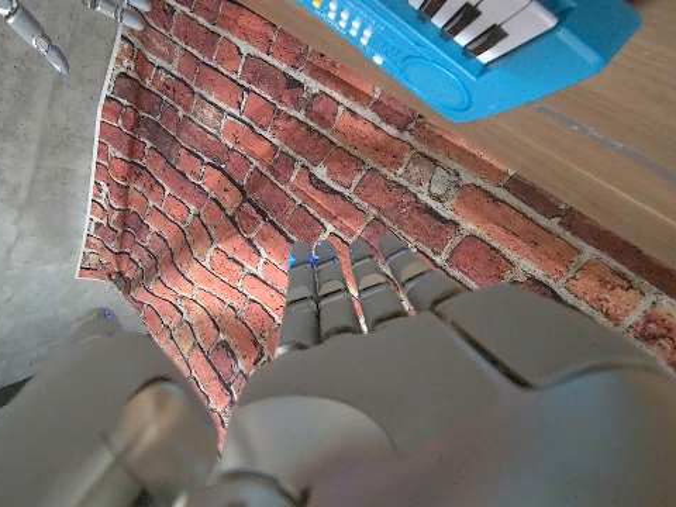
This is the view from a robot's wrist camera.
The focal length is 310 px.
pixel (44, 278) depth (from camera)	97 cm
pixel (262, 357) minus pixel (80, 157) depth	-14 cm
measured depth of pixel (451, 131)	60 cm
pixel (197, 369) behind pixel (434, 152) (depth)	19 cm
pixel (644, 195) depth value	37 cm
